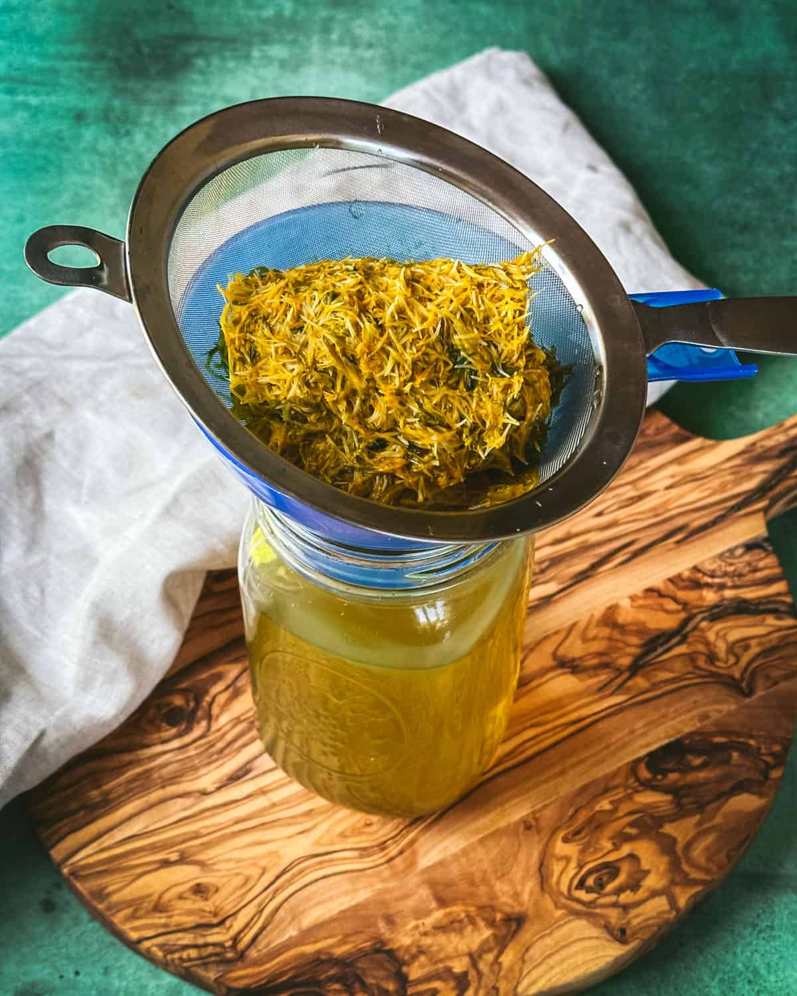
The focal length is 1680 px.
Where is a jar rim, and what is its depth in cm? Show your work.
Pixel: (368, 560)
Endpoints: (268, 538), (481, 564)
Span in the image = sqrt((481 - 268)^2 + (564 - 538)^2) = 215 px
True span: about 6.9 cm
Distance from the camera = focal length * true span / span in the image = 1680 * 6.9 / 215 = 53.9 cm
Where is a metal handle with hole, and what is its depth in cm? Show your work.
Pixel: (75, 274)
Endpoints: (26, 242), (127, 275)
Span in the image = sqrt((127 - 26)^2 + (275 - 242)^2) = 106 px
True span: about 3.1 cm
Distance from the camera = focal length * true span / span in the image = 1680 * 3.1 / 106 = 49.1 cm
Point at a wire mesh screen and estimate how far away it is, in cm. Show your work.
Pixel: (358, 226)
Endpoints: (188, 202), (580, 316)
Span in the image = sqrt((580 - 188)^2 + (316 - 202)^2) = 408 px
True span: about 13.8 cm
Distance from the camera = focal length * true span / span in the image = 1680 * 13.8 / 408 = 56.8 cm
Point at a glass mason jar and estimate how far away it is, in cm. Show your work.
Pixel: (382, 663)
Endpoints: (241, 549), (492, 752)
Span in the image = sqrt((492 - 241)^2 + (752 - 549)^2) = 323 px
True span: about 11.0 cm
Distance from the camera = focal length * true span / span in the image = 1680 * 11.0 / 323 = 57.2 cm
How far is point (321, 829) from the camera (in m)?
0.62
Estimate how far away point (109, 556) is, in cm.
64.1
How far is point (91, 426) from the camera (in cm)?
67.4
